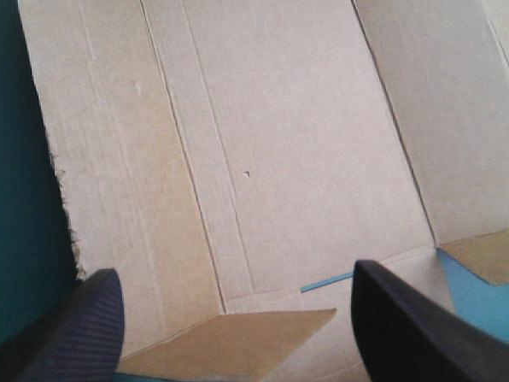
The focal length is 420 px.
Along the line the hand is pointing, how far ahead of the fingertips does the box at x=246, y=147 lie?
roughly 21.7 centimetres
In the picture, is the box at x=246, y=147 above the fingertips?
yes
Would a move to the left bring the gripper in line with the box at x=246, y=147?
no
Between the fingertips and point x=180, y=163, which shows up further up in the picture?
point x=180, y=163
